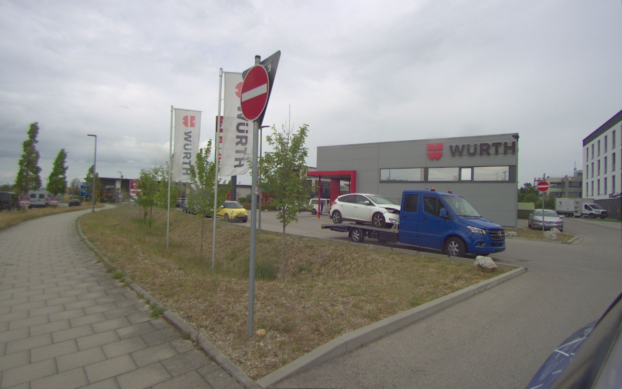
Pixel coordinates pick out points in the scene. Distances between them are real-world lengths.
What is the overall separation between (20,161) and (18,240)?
2039 cm

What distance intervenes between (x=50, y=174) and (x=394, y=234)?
126 ft

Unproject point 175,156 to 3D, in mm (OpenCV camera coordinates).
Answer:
(-7371, -1856, 17998)

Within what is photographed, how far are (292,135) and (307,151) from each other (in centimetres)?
77

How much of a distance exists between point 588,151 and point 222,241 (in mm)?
74655

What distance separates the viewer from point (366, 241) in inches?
564

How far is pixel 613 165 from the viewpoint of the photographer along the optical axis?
158ft

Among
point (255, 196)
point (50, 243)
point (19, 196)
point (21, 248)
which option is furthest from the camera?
point (19, 196)

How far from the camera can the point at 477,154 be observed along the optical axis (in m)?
24.1

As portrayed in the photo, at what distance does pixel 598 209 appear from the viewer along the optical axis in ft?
150

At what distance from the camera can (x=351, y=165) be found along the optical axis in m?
29.4

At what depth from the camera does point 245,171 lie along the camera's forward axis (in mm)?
12210

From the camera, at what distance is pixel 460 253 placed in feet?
34.1

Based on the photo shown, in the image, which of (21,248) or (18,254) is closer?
(18,254)

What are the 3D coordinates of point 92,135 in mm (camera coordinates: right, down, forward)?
(-20214, -5014, 30383)

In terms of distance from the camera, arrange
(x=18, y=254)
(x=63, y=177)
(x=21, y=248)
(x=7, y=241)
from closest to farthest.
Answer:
(x=18, y=254) < (x=21, y=248) < (x=7, y=241) < (x=63, y=177)

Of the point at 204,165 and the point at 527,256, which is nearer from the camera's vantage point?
the point at 527,256

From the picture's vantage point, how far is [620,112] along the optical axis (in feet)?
149

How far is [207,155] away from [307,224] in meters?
9.78

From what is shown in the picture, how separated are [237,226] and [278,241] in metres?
6.34

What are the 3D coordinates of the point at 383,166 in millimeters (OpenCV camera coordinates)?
(6640, -1995, 27823)

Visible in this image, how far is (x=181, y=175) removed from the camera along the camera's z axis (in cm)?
1813

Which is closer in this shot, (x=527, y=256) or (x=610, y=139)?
(x=527, y=256)
